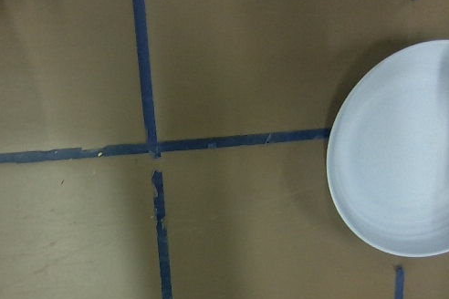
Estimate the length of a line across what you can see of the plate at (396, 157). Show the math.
True size ≈ 18.5 cm
Opposite edges: (396, 53), (396, 254)
Apparent size = 254 - 53 = 201 px
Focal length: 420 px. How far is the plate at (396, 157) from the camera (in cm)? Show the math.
Distance = focal length × true size / apparent size = 420 × 18.5 / 201 = 38.7 cm
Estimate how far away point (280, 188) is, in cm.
40.2
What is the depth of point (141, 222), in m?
0.397
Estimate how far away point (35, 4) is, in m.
0.345
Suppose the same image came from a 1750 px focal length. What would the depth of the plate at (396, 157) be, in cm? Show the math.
Distance = focal length × true size / apparent size = 1750 × 18.5 / 201 = 161.1 cm
